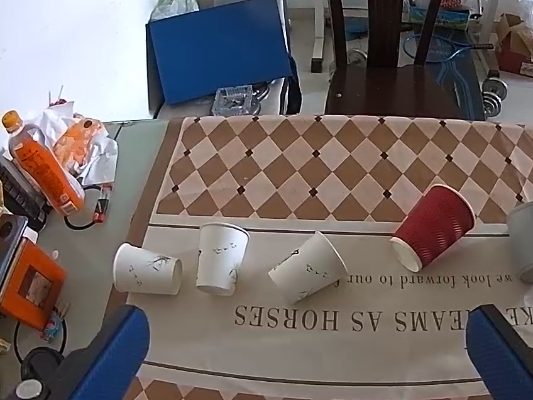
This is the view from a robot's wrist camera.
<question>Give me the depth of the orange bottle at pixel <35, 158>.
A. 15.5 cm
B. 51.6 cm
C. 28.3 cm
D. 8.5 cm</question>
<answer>B</answer>
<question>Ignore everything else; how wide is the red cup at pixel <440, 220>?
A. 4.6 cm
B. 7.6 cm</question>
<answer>B</answer>
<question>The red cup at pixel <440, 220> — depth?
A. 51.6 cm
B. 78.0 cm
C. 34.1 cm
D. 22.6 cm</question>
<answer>A</answer>
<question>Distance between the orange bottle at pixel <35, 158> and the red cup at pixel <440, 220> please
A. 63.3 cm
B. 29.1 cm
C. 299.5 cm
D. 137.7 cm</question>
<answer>A</answer>
